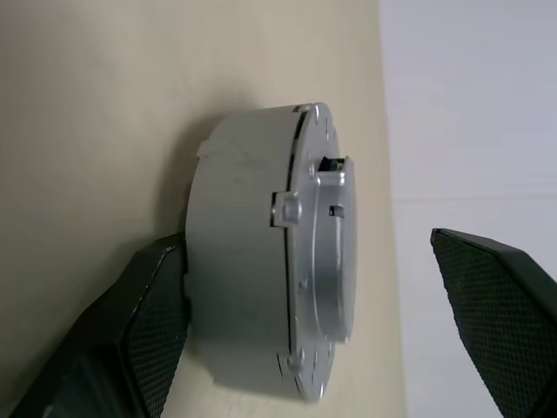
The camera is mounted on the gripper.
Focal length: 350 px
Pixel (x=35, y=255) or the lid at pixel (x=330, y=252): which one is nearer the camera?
Pixel (x=35, y=255).
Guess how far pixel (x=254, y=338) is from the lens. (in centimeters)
Approx. 8.6 cm.
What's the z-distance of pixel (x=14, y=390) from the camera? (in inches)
Approx. 2.4 in.
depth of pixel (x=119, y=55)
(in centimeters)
Approx. 7.9 cm.
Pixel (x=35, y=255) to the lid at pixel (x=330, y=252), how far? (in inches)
Approx. 2.5 in.
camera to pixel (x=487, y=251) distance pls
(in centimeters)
Approx. 7.4 cm.
